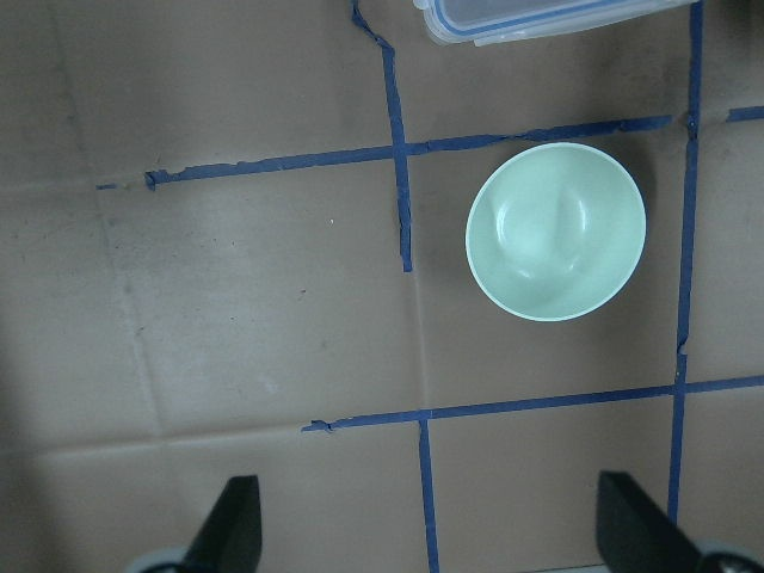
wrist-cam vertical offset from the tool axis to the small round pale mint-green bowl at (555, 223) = 3 inches up
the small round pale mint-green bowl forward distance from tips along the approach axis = 12 inches
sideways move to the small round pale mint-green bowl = 5 inches to the right
